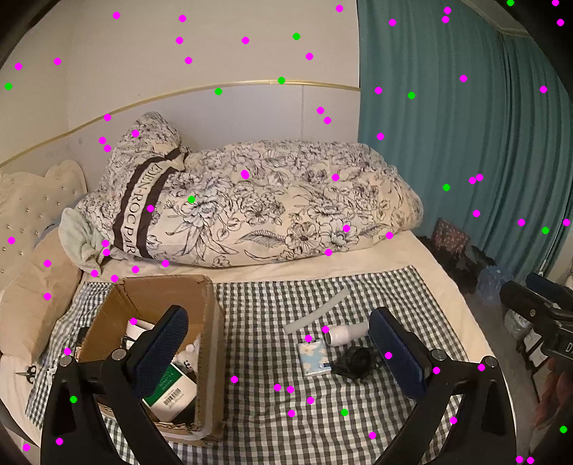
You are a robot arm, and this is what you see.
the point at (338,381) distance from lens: 34.9 cm
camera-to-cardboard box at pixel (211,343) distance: 30.6 cm
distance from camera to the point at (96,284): 54.0 cm
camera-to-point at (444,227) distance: 154.7 cm
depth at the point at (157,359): 7.4 cm
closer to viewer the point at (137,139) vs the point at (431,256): the point at (431,256)
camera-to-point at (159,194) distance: 56.7 cm
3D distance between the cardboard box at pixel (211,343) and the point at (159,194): 46.6 cm
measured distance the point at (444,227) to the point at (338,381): 185.6 cm
